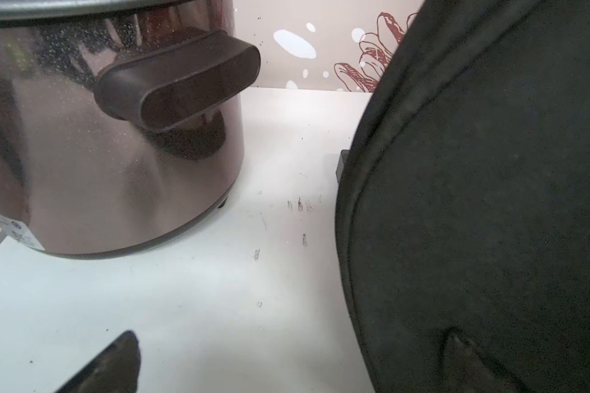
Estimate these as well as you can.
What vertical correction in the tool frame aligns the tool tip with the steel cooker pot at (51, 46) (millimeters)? up: 75 millimeters
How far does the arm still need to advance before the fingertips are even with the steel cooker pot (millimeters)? ~65 millimeters
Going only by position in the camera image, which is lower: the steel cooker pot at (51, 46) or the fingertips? the fingertips
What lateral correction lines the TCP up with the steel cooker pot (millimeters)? left: 94 millimeters
